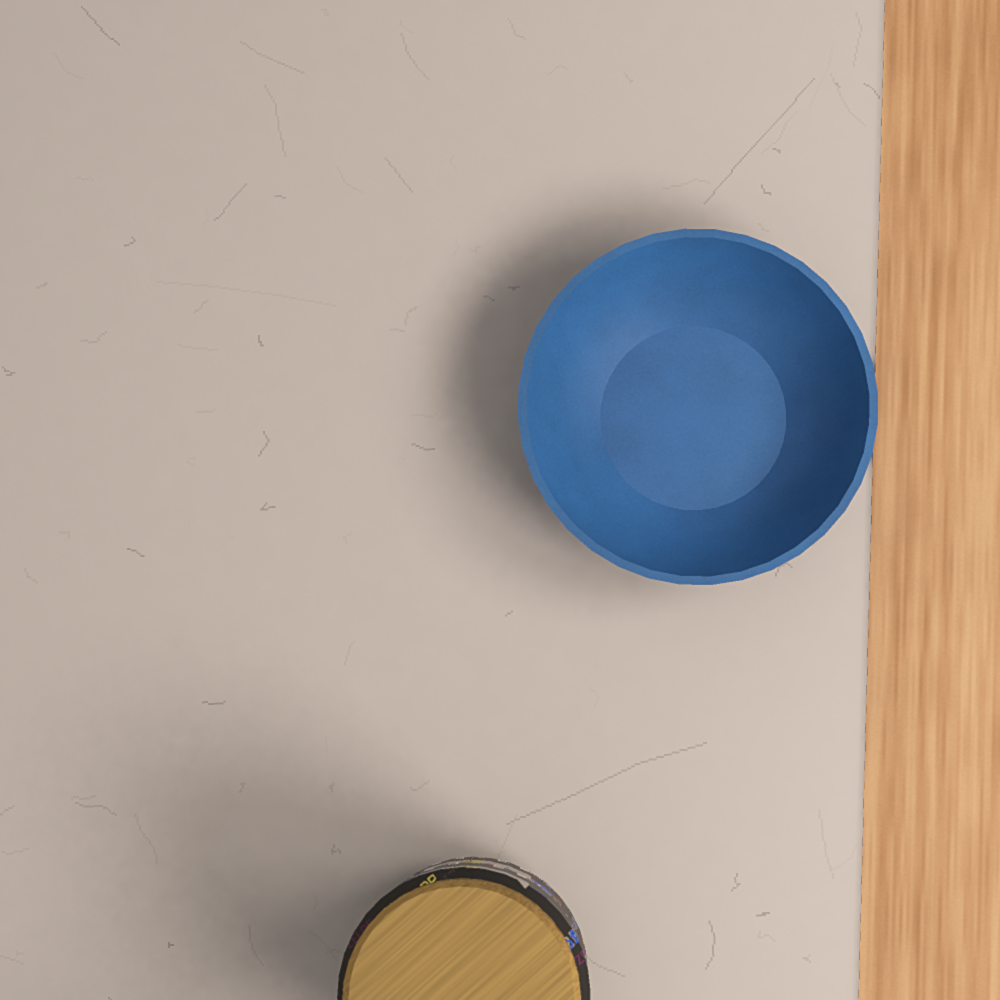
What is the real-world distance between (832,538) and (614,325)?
109 millimetres

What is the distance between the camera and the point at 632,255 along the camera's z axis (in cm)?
88.1

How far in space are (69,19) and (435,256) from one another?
0.162 m

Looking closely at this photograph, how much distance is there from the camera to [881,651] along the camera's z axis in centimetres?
89.5

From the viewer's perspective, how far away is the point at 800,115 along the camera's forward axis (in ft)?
3.009

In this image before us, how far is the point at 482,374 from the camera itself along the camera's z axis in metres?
0.910

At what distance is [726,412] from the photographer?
2.960 feet

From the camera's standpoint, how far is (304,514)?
906mm

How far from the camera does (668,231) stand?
2.882 feet

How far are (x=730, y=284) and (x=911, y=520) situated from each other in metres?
0.106

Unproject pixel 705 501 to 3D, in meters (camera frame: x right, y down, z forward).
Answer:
(0.073, 0.001, 0.899)

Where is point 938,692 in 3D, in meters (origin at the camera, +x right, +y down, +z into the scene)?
(0.155, 0.068, 0.893)

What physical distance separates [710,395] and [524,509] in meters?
0.078

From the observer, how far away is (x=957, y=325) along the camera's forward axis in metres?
0.907

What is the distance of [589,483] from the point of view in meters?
0.892

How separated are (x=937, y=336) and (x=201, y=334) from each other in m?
0.265

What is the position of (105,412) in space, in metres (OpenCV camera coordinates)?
(-0.142, -0.032, 0.912)
